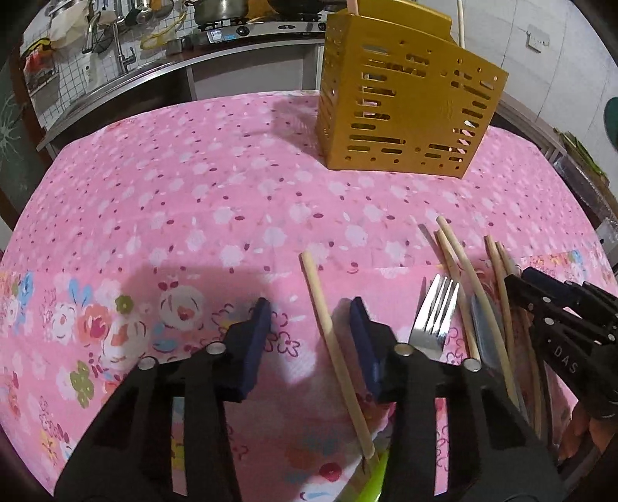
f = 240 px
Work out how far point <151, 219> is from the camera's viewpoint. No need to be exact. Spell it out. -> fifteen centimetres
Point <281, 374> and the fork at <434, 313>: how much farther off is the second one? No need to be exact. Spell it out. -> two centimetres
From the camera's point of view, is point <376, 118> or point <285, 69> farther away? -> point <285, 69>
